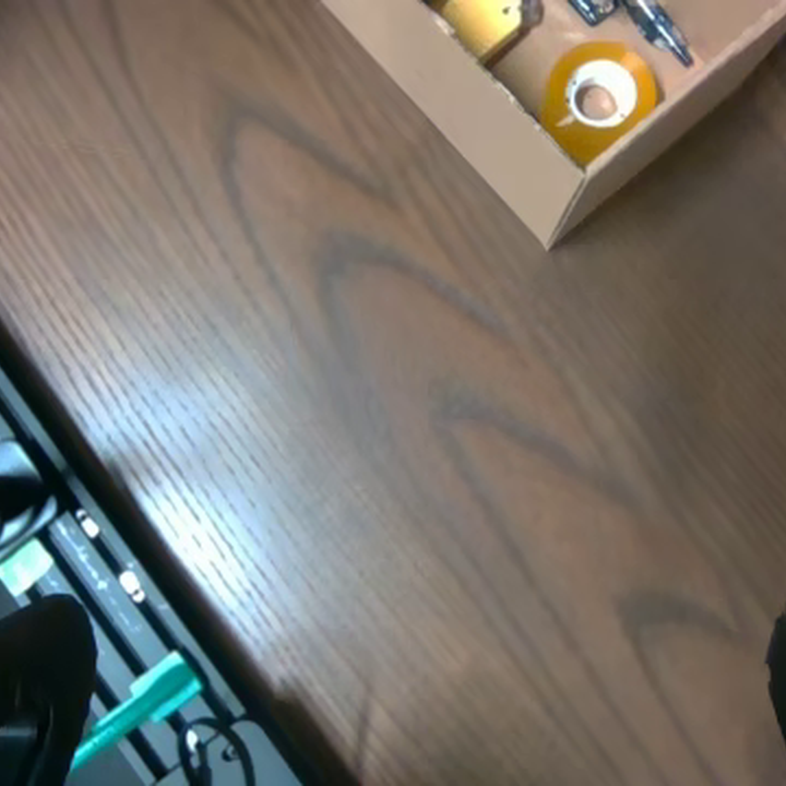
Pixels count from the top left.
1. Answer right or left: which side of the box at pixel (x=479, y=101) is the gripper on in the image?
left
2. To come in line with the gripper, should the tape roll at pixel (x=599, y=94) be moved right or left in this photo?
left
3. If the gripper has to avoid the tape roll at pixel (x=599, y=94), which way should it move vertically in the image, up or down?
down
